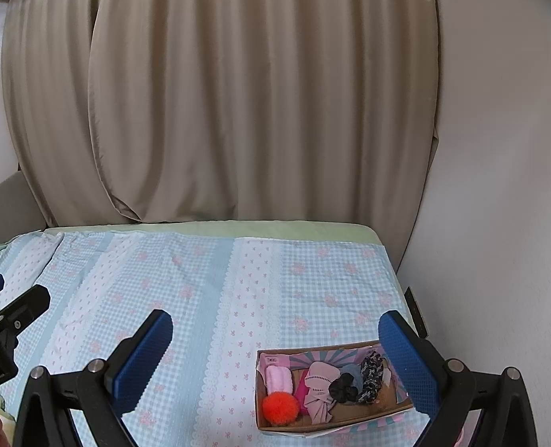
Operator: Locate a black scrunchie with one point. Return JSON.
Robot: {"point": [343, 387]}
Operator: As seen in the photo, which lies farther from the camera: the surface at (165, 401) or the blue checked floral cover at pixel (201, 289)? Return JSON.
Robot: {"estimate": "blue checked floral cover at pixel (201, 289)"}
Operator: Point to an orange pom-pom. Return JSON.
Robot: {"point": [281, 408]}
